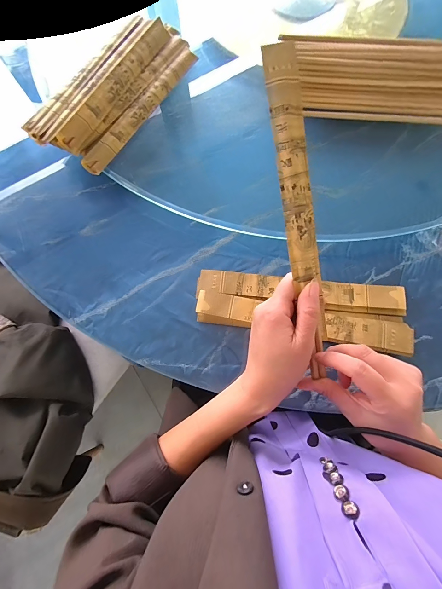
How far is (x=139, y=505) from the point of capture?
0.274m

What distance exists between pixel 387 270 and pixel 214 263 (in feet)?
0.786

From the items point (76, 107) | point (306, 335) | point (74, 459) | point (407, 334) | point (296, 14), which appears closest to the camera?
point (306, 335)

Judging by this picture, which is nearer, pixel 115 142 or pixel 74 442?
pixel 115 142

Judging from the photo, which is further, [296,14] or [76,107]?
[296,14]

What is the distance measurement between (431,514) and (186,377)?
0.828 feet

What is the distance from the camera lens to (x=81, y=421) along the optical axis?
57.5 cm

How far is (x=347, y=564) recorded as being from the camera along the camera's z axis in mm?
172

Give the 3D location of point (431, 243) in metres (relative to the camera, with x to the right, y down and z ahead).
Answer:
(0.288, -0.070, 0.378)

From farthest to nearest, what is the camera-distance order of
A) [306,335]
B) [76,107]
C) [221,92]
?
[221,92]
[76,107]
[306,335]

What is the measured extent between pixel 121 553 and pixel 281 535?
0.489 feet

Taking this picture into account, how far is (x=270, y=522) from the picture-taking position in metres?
0.189

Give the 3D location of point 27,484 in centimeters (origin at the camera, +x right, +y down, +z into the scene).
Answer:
(-33.0, 32.5, 47.1)

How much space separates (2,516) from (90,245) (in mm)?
481

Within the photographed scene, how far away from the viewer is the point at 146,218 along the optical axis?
0.410 meters

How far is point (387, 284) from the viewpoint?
0.375 m

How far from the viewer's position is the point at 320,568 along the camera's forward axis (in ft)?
0.549

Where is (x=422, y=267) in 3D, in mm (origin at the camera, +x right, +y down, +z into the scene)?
(276, -37, 378)

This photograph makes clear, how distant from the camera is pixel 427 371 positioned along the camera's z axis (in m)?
0.347

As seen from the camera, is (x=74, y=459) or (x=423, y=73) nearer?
(x=423, y=73)

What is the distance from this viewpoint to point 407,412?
0.223 m

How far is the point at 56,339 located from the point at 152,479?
0.431 metres

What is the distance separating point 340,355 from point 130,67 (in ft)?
1.589
